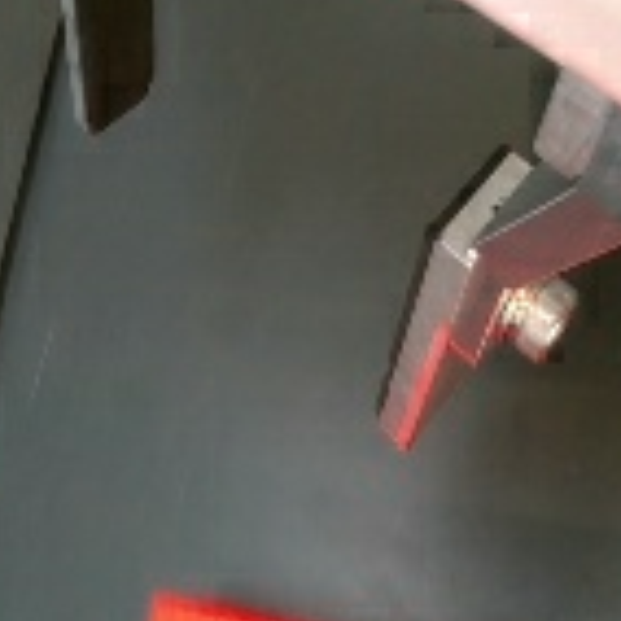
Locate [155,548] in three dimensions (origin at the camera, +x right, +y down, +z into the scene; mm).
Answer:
(-57, 66, 244)

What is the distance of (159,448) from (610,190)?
0.189 metres

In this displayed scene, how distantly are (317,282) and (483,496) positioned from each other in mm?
79

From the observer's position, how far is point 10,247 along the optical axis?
0.291 metres

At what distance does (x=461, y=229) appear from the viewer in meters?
0.109

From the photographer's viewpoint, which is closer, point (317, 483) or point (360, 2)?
point (317, 483)

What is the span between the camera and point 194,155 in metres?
0.280

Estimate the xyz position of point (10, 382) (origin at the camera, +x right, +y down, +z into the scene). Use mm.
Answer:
(-127, 23, 275)

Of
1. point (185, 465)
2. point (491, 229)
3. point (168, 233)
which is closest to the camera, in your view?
point (491, 229)

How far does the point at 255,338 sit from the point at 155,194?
67 mm

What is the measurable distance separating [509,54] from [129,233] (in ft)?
0.497

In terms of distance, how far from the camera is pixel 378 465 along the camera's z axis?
0.769 feet

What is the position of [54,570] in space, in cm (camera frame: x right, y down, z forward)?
(-9.9, 7.6, 25.0)

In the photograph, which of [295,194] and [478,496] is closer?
[478,496]

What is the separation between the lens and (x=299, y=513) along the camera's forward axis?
236 mm

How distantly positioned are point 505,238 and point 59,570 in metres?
0.208

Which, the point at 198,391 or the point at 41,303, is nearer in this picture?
the point at 198,391

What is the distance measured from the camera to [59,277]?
0.281 metres

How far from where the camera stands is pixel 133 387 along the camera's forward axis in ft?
0.858

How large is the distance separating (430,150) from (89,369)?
5.69 inches

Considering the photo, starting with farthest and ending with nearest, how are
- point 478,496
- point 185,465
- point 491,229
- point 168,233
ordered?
1. point 168,233
2. point 185,465
3. point 478,496
4. point 491,229

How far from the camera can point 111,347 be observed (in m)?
0.268

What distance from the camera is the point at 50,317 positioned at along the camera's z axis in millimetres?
278
